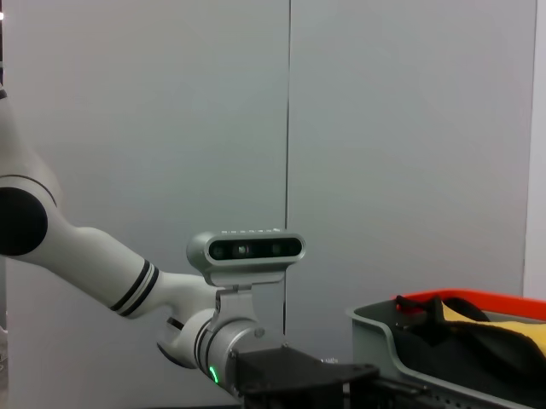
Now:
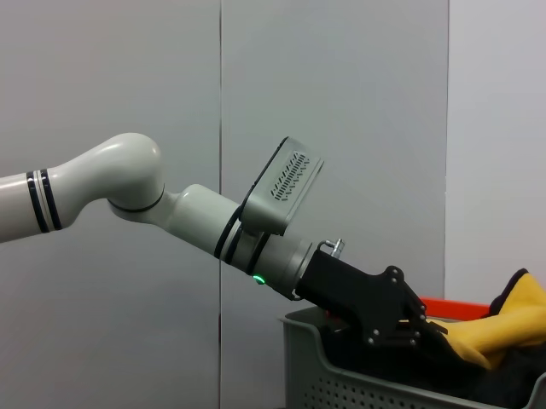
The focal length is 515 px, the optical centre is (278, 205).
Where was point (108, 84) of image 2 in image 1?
[175, 74]
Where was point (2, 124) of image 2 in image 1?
[76, 116]
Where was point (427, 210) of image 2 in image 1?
[506, 196]
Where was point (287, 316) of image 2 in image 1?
[355, 312]
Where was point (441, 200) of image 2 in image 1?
[522, 186]
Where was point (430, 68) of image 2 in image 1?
[510, 43]
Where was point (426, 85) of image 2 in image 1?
[506, 62]
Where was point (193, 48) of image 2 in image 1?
[257, 34]
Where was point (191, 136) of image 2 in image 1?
[256, 124]
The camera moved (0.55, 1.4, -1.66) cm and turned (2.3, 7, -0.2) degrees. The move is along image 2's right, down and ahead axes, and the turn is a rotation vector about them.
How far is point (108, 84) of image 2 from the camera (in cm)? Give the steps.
Same point in image 1: (175, 74)
Lens distortion: small
Corrected for the turn = (175, 74) rotated by (-2.3, -7, 0.2) degrees = (109, 91)
Shift in y = 91 - 84 = 7 px, too small to triangulate
Depth by eye ≈ 79.2 cm
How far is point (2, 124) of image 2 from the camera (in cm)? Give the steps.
Same point in image 1: (76, 116)
Lens distortion: small
Corrected for the turn = (76, 116) rotated by (-2.3, -7, 0.2) degrees = (1, 132)
Shift in y = 132 - 124 = 8 px, too small to triangulate
Depth by eye ≈ 76.0 cm
